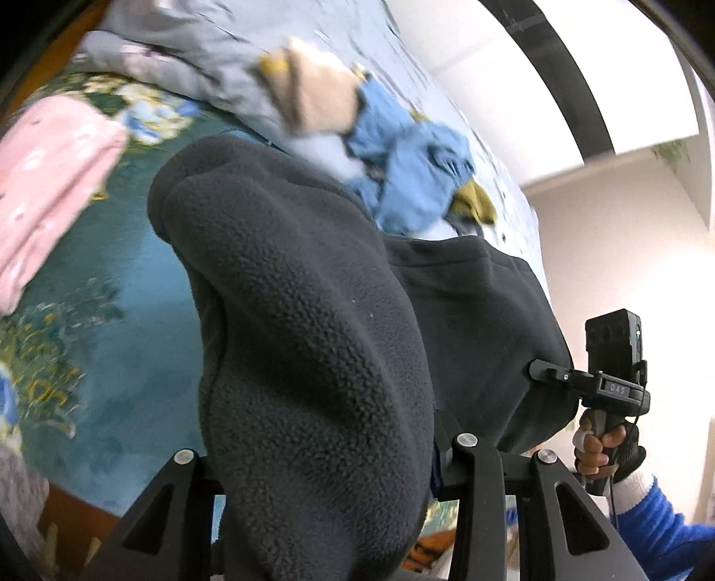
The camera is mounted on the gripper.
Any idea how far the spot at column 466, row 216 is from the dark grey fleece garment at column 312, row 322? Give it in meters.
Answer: 0.731 metres
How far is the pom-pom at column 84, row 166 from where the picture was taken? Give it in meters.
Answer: pom-pom not found
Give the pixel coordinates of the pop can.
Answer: not found
